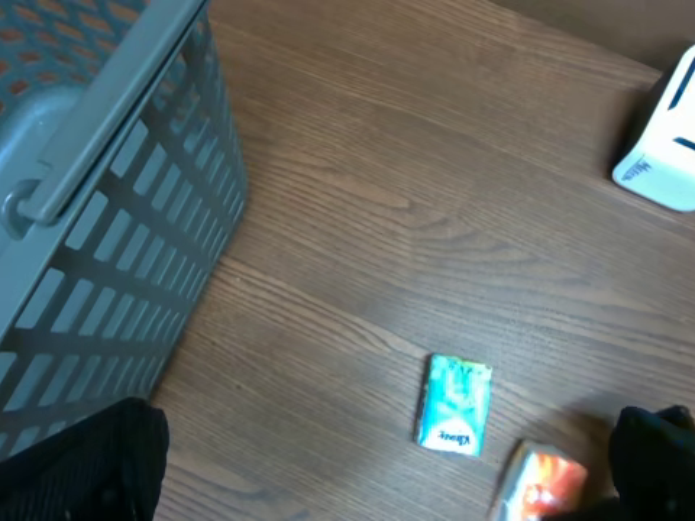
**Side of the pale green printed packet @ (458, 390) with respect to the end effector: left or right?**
Hmm, right.

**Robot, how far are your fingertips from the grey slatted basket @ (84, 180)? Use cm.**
I estimate 13.8 cm.

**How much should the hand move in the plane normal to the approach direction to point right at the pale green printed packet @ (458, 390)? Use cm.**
Move the gripper 6.1 cm right and 19.3 cm down.

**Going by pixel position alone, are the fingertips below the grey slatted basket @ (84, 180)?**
Yes.

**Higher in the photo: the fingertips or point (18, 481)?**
In the photo, the fingertips appear higher than point (18, 481).

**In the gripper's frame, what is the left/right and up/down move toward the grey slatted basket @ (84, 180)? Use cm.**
To center the grey slatted basket @ (84, 180) on the tool axis, the gripper moves 10.3 cm left and 2.7 cm up.

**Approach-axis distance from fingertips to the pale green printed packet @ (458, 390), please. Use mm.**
231 mm forward.

